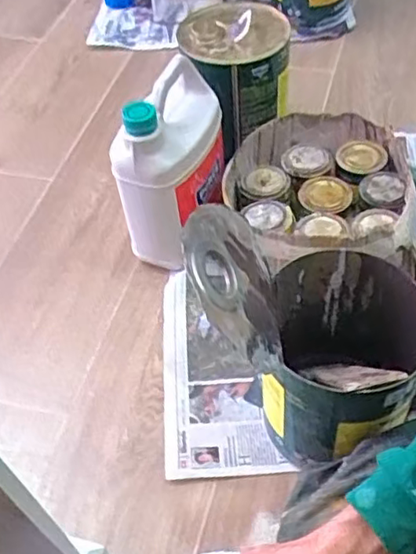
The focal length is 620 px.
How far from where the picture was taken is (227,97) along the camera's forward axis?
0.899 meters

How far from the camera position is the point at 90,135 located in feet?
3.981

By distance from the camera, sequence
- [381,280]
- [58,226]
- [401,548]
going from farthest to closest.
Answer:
[58,226] > [381,280] > [401,548]

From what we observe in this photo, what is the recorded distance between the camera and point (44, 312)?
2.876ft

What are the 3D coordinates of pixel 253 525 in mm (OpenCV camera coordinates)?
(50, 278, 666)

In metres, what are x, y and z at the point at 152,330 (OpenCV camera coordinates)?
(-0.076, 0.074, 0.850)

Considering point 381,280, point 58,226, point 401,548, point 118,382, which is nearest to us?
point 401,548

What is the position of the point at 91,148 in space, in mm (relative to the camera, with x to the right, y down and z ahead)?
(-214, -234, 1169)

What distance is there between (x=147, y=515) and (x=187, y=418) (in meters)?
0.128

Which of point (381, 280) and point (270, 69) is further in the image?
point (270, 69)

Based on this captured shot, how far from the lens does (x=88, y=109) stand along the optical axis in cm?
127.8

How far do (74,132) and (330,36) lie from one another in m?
0.582

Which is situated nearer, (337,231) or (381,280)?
(381,280)

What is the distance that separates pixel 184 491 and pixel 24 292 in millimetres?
373

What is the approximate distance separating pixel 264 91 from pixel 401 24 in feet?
1.917

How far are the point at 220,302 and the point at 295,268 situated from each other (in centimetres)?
17.1

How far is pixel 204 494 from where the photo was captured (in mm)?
690

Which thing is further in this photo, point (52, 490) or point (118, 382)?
point (118, 382)

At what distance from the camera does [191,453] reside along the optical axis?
0.717 metres

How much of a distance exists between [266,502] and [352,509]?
29.1cm

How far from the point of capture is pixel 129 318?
859 mm

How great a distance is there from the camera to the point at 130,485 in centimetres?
69.7

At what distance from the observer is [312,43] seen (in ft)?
4.333
